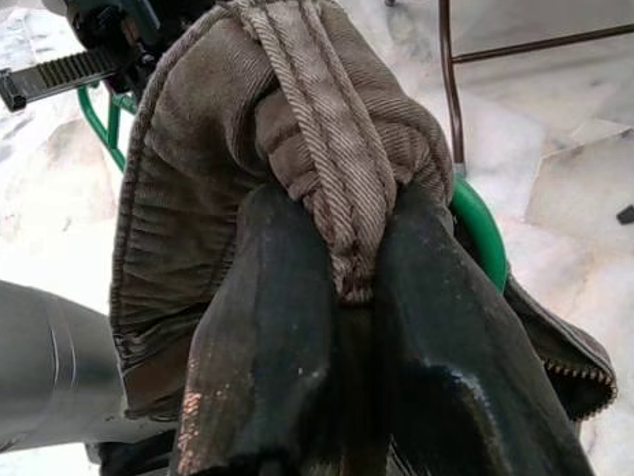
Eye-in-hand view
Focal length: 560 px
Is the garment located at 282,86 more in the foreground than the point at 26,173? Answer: yes
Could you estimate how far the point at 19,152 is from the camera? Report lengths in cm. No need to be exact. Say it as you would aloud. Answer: one hundred twenty-two centimetres
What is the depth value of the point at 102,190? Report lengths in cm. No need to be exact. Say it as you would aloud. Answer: one hundred thirteen centimetres
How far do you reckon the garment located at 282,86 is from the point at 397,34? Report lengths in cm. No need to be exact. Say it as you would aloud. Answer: one hundred thirty-three centimetres
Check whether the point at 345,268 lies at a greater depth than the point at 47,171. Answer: no
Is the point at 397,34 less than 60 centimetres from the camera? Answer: no
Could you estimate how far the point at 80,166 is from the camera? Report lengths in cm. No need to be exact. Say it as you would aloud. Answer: one hundred eighteen centimetres
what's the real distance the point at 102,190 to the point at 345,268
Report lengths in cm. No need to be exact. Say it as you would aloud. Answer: one hundred sixteen centimetres
